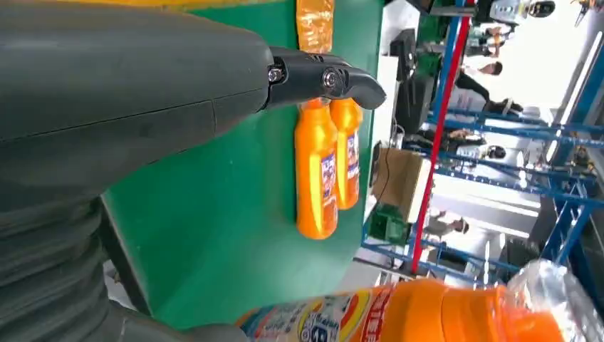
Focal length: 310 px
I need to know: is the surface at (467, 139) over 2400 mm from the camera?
yes
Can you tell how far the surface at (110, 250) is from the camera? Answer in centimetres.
About 28.4 cm.
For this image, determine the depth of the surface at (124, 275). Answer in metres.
0.303 m from the camera.
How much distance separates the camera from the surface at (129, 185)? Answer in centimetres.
About 27.8 cm.
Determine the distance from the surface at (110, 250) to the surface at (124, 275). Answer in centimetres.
Just about 3.5 cm.
